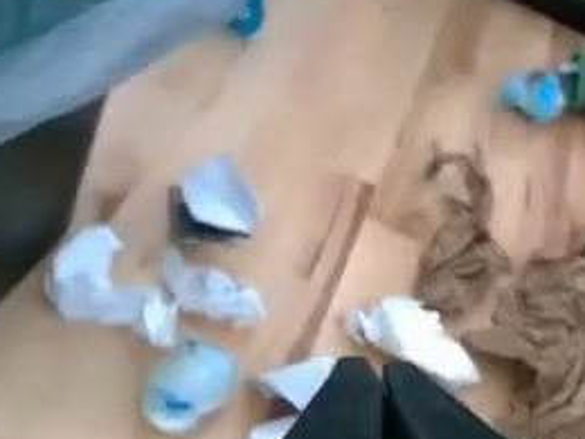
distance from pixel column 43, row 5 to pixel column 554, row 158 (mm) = 458
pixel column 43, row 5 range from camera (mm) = 205
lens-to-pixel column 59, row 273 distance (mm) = 362
